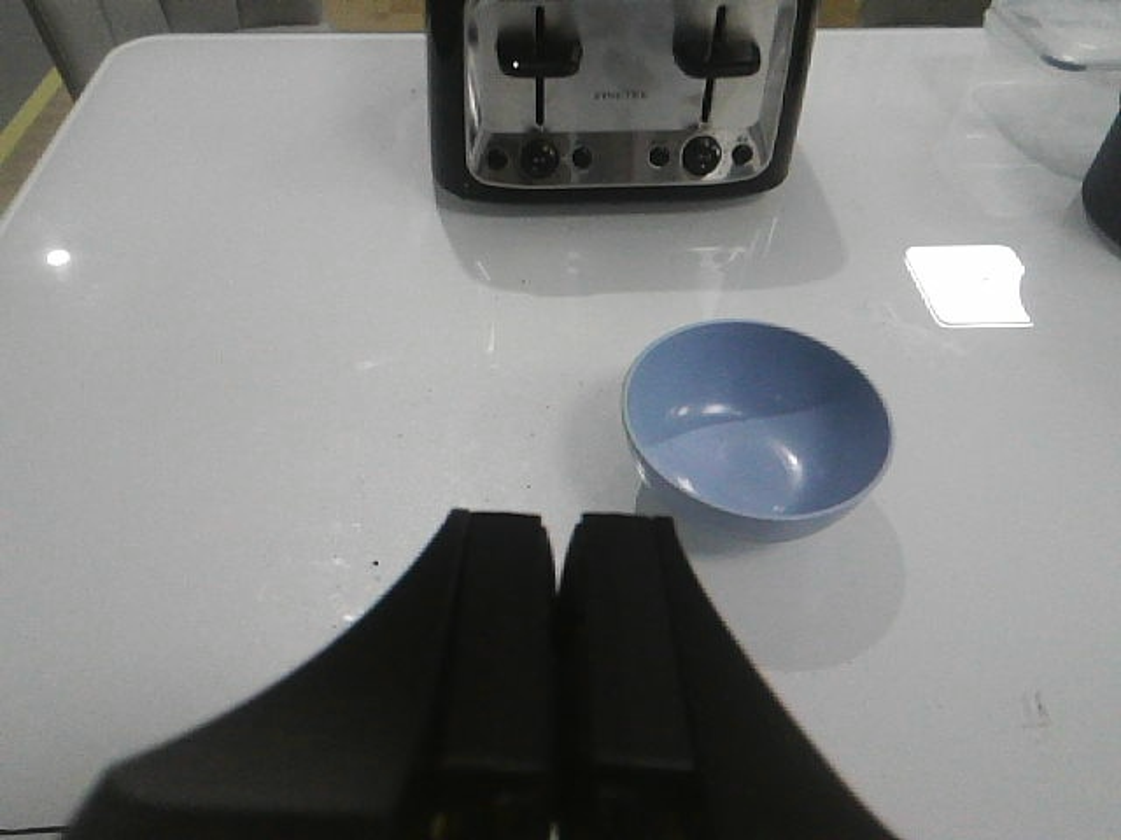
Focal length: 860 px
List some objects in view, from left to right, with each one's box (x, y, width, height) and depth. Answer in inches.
1. black object: [67, 511, 826, 329]; 3.1 in
2. black and silver toaster: [427, 0, 389, 201]; 22.8 in
3. black object: [496, 7, 86, 72]; 21.6 in
4. black object: [520, 138, 40, 40]; 23.7 in
5. blue bowl: [624, 320, 268, 221]; 19.0 in
6. black object: [673, 5, 89, 75]; 22.1 in
7. black object: [683, 135, 39, 42]; 23.9 in

